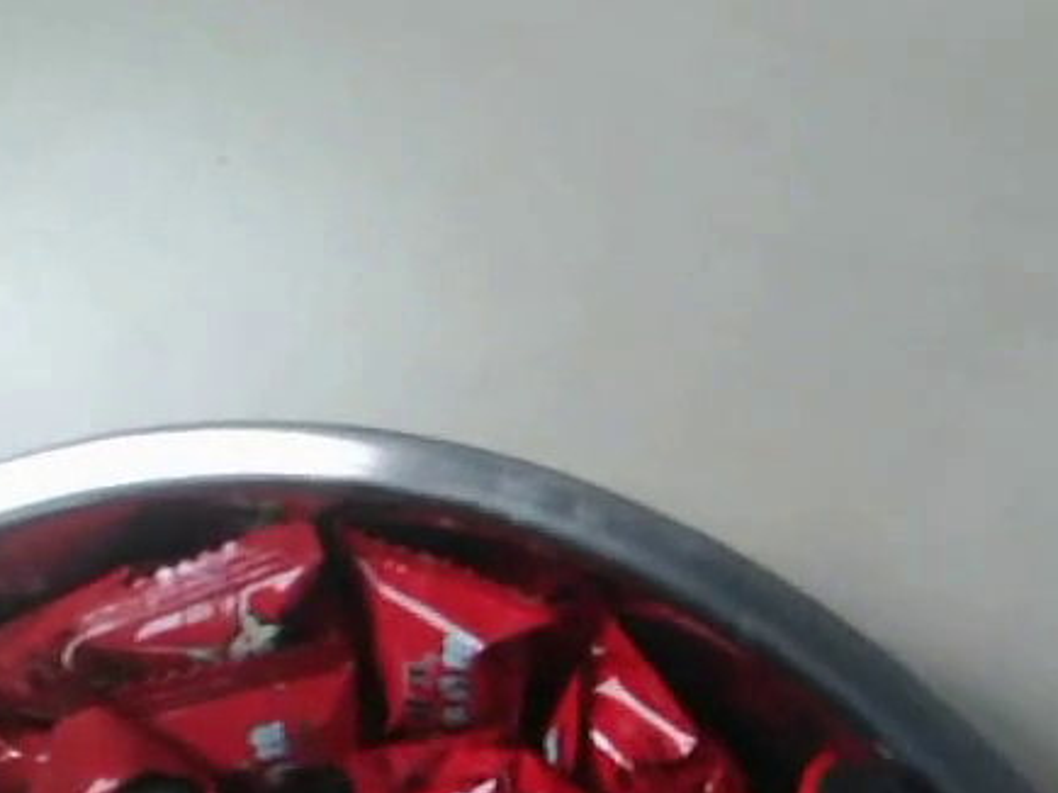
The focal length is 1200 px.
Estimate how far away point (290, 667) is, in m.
0.146
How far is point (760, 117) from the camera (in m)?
0.178
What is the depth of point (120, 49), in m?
0.205
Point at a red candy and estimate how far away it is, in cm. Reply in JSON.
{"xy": [220, 606], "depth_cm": 14.5}
